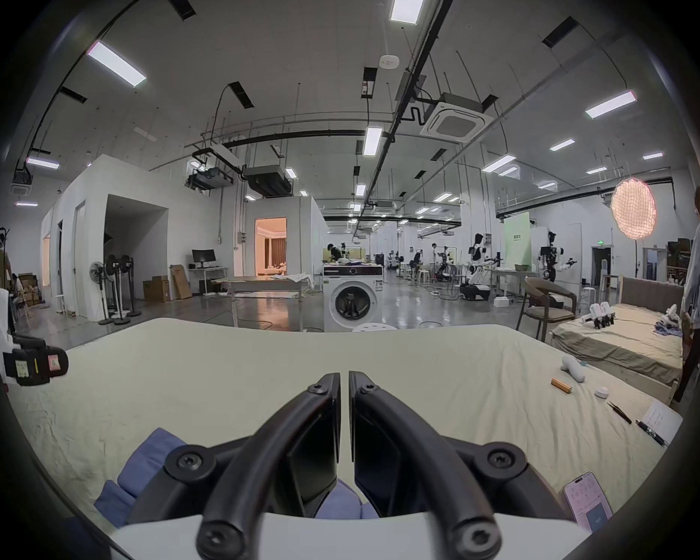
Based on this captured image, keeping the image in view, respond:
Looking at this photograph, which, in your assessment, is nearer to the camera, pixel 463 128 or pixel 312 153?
pixel 463 128

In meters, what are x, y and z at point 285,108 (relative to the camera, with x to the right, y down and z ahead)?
(-1.806, -4.849, 4.591)

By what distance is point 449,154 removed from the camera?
275.73 inches

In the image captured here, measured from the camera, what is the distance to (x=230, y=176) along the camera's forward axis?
5.60m

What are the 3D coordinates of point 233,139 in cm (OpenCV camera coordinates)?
(-393.0, -476.8, 550.4)

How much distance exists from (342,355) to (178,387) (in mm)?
539

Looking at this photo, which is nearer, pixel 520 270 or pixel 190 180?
pixel 520 270

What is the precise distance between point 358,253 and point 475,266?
14.779 ft

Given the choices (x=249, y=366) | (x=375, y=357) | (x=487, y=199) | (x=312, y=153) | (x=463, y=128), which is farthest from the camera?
(x=312, y=153)

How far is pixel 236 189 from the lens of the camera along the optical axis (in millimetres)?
5910

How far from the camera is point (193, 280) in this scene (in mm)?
5055

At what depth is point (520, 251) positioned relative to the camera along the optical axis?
13.586ft

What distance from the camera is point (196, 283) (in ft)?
16.92

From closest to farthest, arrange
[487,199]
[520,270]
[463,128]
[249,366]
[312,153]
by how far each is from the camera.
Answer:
1. [249,366]
2. [463,128]
3. [520,270]
4. [487,199]
5. [312,153]

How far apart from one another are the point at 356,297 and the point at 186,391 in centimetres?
196.3

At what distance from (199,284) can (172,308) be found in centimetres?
180.9

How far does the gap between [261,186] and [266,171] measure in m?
0.64

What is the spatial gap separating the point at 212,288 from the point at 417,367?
6274mm

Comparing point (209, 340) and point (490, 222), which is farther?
point (490, 222)

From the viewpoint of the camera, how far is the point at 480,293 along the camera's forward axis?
4.30m

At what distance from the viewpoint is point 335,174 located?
882.9 centimetres

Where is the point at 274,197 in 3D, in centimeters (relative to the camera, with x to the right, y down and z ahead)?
(-258.1, -283.5, 671.5)

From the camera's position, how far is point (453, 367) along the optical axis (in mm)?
580
